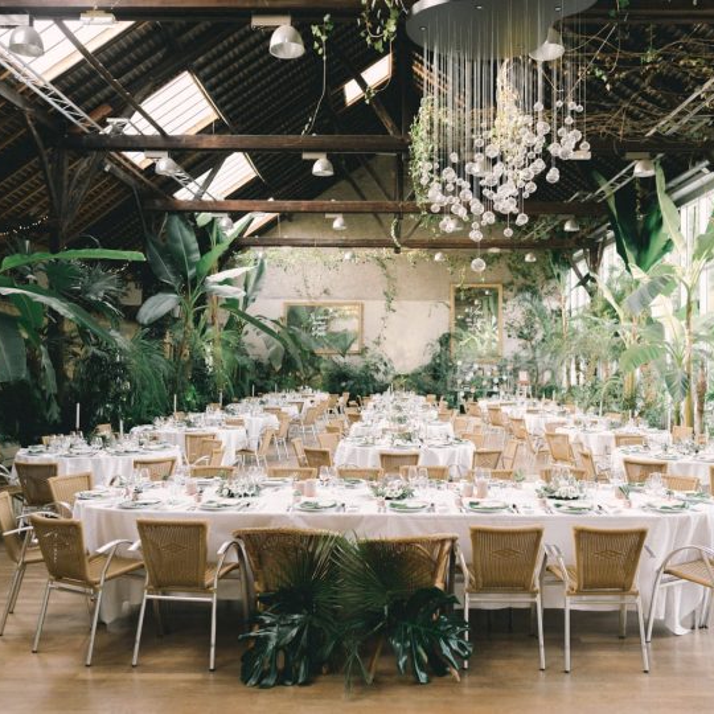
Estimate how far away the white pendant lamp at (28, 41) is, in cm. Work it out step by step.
Endpoints: (8, 44), (43, 44)
Physical size ≈ 25.9 cm
Size in the image = 43 − 8 = 35 px
Focal length ≈ 810 px
Distance from the camera = focal length × physical size / size in the image = 810 × 25.9 / 35 = 599.4 cm
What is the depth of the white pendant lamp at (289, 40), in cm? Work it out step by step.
Endpoints: (268, 48), (305, 48)
Physical size ≈ 26.6 cm
Size in the image = 305 − 268 = 37 px
Distance from the camera = focal length × physical size / size in the image = 810 × 26.6 / 37 = 582.3 cm
